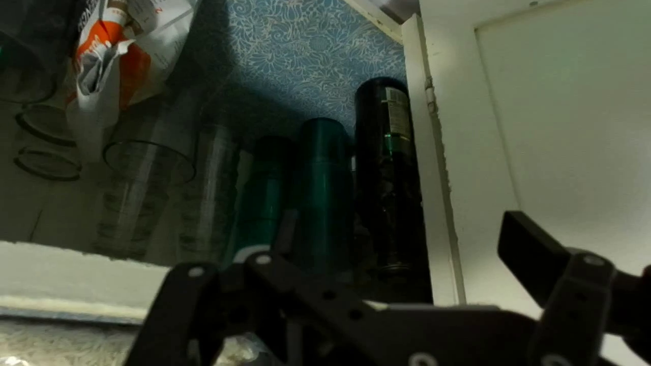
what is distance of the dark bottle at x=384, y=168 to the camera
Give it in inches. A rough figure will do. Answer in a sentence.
Relative to the camera, the dark bottle at x=384, y=168 sits at a depth of 16 inches.

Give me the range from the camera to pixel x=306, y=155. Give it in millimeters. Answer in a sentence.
Pixel x=306, y=155 appears at a camera distance of 500 millimeters.

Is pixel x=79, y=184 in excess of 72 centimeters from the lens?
No.

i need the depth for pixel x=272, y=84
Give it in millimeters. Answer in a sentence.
Measured from the camera, pixel x=272, y=84 is 455 millimeters away.

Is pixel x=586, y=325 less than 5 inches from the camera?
Yes.

